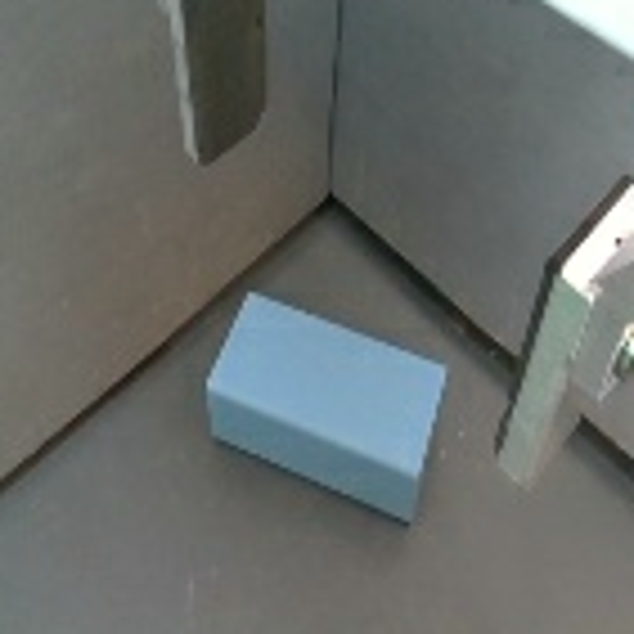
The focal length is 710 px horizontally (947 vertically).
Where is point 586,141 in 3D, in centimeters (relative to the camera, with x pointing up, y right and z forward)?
(6.2, 12.9, 34.3)

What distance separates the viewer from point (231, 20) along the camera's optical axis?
0.512ft

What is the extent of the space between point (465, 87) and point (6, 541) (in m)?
0.28

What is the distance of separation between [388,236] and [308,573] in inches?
6.07

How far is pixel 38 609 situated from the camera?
0.29 metres

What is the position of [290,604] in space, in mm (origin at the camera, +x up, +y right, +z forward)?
(-93, -11, 295)

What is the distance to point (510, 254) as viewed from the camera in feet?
1.17

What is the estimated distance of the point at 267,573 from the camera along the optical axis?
0.992 feet

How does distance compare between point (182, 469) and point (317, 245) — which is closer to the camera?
point (182, 469)

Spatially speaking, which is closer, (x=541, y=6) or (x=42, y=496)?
(x=42, y=496)

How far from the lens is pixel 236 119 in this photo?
168 mm

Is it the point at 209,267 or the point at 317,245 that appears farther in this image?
the point at 317,245

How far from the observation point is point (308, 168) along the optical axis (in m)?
0.41

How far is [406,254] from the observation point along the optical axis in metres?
0.39

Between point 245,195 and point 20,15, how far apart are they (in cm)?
12.4

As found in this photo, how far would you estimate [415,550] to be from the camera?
30.8 cm

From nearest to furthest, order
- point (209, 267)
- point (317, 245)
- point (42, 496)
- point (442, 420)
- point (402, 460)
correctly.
1. point (402, 460)
2. point (42, 496)
3. point (442, 420)
4. point (209, 267)
5. point (317, 245)

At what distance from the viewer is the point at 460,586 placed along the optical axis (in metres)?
0.30

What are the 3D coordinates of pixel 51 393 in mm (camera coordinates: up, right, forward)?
(-27, -125, 330)

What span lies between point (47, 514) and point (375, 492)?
0.491ft

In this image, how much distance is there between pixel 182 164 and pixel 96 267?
60mm

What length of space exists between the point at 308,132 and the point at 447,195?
8.4 cm

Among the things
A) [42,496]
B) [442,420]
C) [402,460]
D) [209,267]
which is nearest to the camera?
[402,460]
